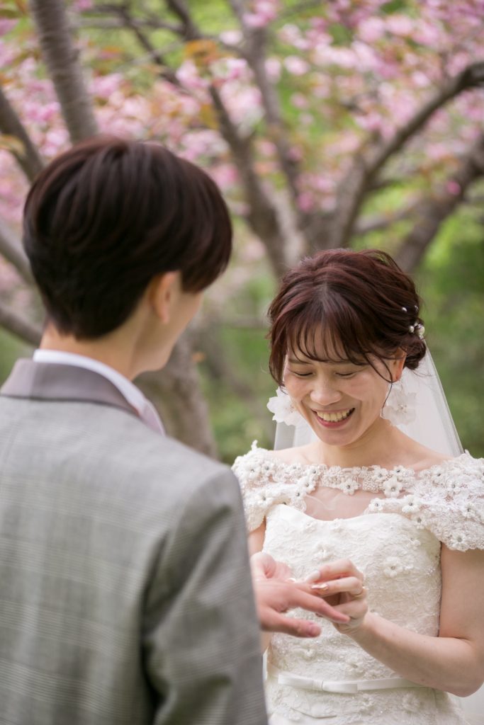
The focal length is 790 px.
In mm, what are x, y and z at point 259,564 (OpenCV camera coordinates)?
(42, 501, 1966)

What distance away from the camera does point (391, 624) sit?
2.13m

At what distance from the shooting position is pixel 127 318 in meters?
1.40

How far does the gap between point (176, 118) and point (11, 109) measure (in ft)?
5.12

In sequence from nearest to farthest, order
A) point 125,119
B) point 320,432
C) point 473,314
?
point 320,432 → point 125,119 → point 473,314

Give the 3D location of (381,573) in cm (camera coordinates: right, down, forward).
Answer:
(40, 61, 229)

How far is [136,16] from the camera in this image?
6715 mm

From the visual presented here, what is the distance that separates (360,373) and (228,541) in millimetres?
1172

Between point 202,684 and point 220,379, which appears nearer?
point 202,684

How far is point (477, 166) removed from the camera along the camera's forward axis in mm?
7148

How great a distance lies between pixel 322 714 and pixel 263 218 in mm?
5301

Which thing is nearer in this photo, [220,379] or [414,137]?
[414,137]

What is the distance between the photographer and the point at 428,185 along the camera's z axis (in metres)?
6.93

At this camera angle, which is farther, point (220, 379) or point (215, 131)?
point (220, 379)

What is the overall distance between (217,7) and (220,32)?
35 cm

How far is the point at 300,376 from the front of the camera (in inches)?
96.3

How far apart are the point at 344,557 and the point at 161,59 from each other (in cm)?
481

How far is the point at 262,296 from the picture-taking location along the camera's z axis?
1573cm

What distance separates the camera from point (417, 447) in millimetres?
2549

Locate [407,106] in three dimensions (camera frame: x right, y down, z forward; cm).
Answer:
(147, -228, 707)

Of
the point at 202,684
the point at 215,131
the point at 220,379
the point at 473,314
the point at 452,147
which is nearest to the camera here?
the point at 202,684

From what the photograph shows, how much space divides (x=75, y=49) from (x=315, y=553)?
257 cm

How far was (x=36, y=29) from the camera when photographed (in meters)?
3.54
